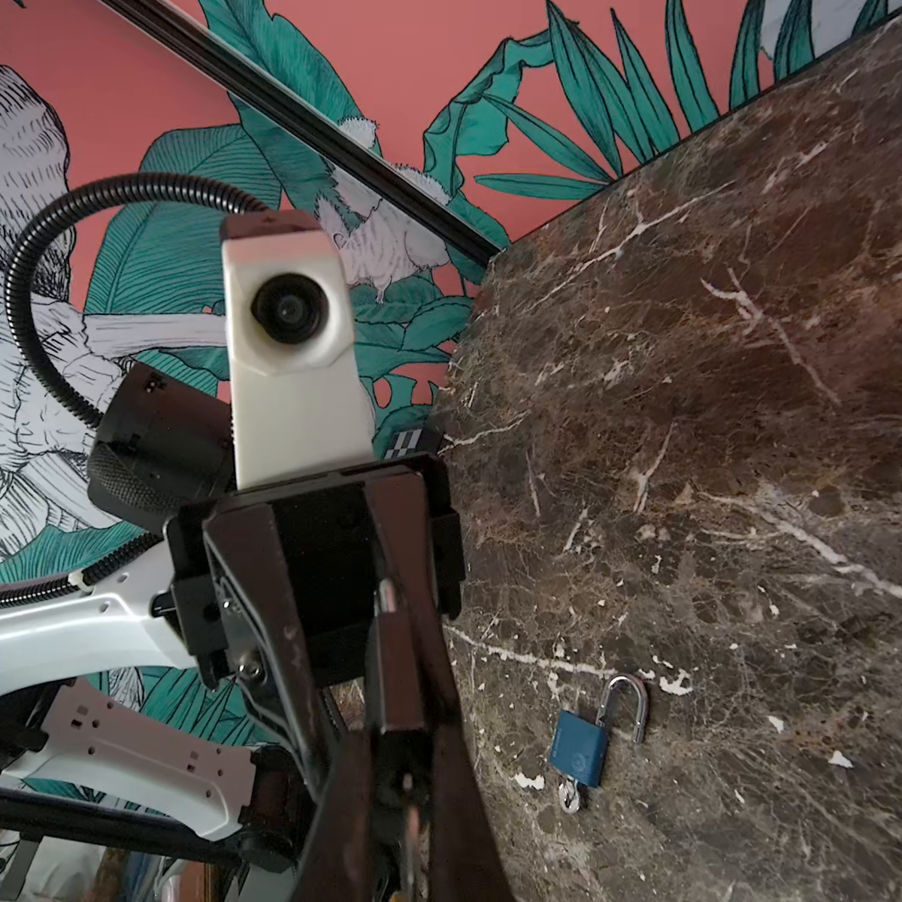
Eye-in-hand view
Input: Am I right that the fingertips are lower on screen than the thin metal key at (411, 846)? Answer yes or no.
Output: No
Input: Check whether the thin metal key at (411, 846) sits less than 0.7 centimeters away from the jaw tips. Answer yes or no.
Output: No
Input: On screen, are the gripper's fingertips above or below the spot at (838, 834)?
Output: Above
